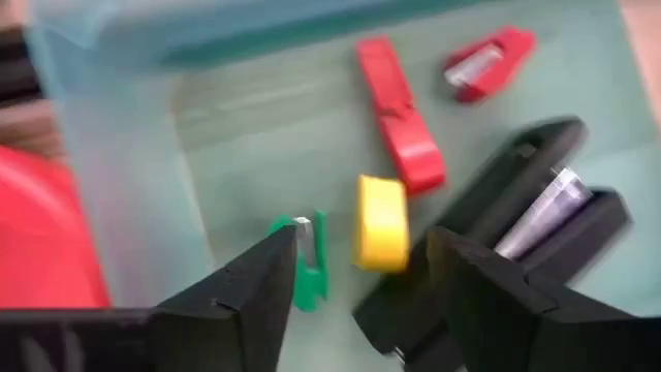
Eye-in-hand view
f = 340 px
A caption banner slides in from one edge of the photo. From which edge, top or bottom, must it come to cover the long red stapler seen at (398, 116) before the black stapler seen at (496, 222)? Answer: Top.
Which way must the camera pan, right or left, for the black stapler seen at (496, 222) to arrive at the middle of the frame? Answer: Right.
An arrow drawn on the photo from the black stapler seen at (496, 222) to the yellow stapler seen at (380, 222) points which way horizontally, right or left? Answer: Left.
